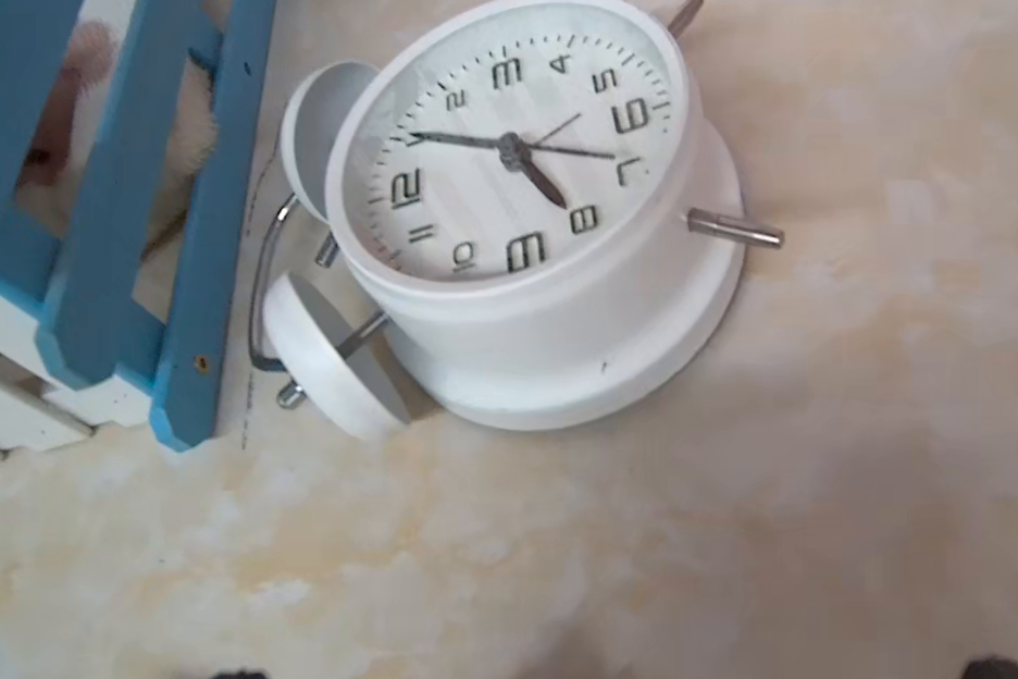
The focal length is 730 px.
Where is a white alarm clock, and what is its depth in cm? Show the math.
Position in the image: (522, 185)
Opposite edges: (418, 40), (573, 424)
Size in the image = sqrt((573 - 418)^2 + (424 - 40)^2) = 414 px
Real size ≈ 11.1 cm
Depth = focal length * real size / size in the image = 730 * 11.1 / 414 = 19.6 cm
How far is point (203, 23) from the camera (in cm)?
28.1
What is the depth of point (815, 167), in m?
0.230
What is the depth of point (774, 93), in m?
0.249
